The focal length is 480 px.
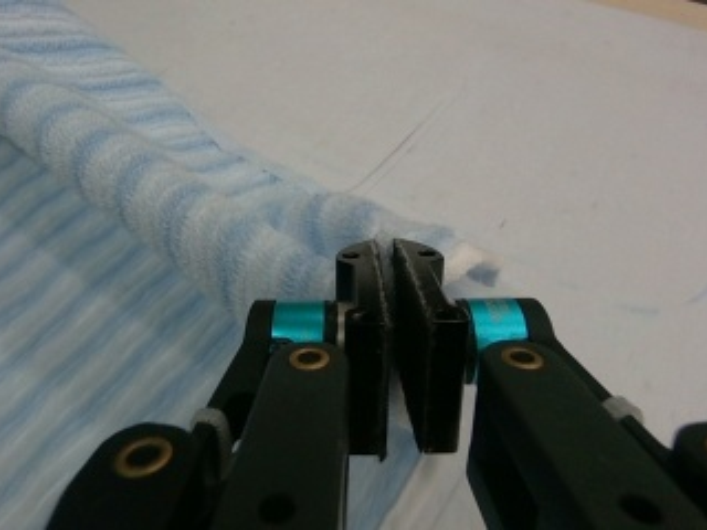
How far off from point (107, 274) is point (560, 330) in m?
0.170

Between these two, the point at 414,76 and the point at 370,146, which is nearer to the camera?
the point at 370,146

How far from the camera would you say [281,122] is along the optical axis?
0.236 m

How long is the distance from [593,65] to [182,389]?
0.839 feet

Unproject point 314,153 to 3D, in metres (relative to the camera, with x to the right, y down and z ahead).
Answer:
(-0.018, -0.052, 0.222)

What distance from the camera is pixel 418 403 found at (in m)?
0.083

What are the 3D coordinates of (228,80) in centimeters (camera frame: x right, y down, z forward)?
(-6.8, -10.0, 25.7)

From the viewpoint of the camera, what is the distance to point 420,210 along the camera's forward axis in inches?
7.90

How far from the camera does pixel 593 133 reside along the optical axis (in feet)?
0.742

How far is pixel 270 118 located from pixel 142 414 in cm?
15.1

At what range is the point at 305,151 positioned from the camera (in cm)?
22.3

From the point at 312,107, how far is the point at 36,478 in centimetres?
19.2

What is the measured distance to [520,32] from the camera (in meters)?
0.278

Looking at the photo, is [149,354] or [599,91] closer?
[149,354]

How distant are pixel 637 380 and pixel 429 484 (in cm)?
7.6

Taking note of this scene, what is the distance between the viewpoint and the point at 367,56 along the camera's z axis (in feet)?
0.878

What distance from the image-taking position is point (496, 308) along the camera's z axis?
0.274 feet

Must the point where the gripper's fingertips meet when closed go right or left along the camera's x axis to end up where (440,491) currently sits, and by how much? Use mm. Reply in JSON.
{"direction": "right", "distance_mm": 21}

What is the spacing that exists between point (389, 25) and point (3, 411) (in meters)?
0.270

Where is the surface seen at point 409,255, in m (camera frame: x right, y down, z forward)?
(0.011, -0.002, 0.097)

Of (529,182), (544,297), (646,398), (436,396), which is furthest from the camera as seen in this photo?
(529,182)

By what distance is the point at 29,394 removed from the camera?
0.515ft

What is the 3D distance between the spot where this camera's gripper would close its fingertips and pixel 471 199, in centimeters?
10.7

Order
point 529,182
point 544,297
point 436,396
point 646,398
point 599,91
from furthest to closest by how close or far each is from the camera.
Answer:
1. point 599,91
2. point 529,182
3. point 544,297
4. point 646,398
5. point 436,396

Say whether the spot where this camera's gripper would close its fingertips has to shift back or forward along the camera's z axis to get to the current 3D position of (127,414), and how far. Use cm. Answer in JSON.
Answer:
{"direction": "forward", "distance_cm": 4.0}

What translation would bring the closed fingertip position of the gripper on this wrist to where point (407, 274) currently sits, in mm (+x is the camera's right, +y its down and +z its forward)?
(6, -5, -20)

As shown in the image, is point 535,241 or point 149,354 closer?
point 149,354
